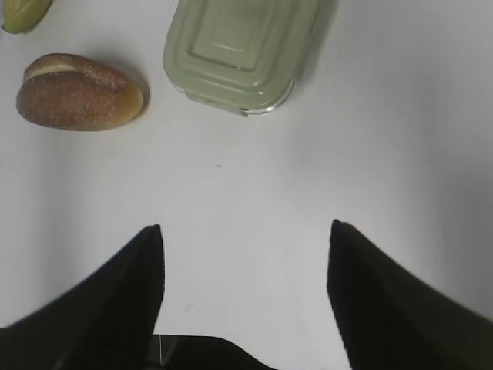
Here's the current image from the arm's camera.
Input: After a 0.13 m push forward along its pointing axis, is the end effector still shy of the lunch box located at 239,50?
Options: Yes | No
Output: Yes
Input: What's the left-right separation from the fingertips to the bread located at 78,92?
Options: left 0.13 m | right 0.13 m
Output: left 0.13 m
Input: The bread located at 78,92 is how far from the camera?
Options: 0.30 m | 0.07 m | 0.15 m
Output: 0.30 m
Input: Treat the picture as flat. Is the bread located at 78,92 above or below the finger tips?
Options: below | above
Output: above
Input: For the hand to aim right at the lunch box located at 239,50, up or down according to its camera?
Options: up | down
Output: up
